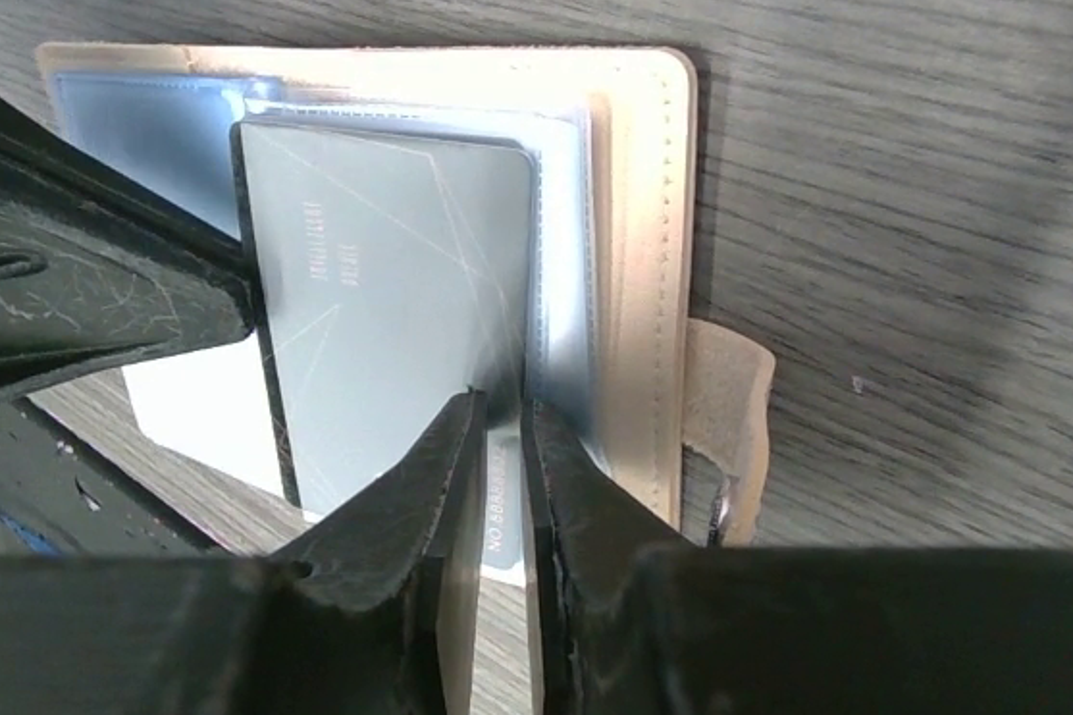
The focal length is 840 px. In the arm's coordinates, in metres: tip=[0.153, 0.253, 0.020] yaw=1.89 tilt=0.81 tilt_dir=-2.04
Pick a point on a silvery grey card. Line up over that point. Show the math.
Silvery grey card: at (386, 218)
Where the gripper would land: (524, 400)
Offset right in the image: about -0.024 m
Offset up in the image: about 0.033 m
Image right, in the arm's axes = (cos(yaw), sin(yaw)) = (cos(1.89), sin(1.89)) = (-0.314, 0.949)
Image up, in the arm's axes = (-sin(yaw), cos(yaw)) = (-0.949, -0.314)
Move = offset right * image right + offset up * image up = -0.024 * (-0.314, 0.949) + 0.033 * (-0.949, -0.314) = (-0.024, -0.033) m
Target = tip + move = (0.153, 0.253) + (-0.024, -0.033) = (0.129, 0.220) m
Distance to move = sqrt((-0.024)^2 + (-0.033)^2) = 0.041 m
Lined up to begin with (within 0.02 m)? 0.041 >= 0.02, so no
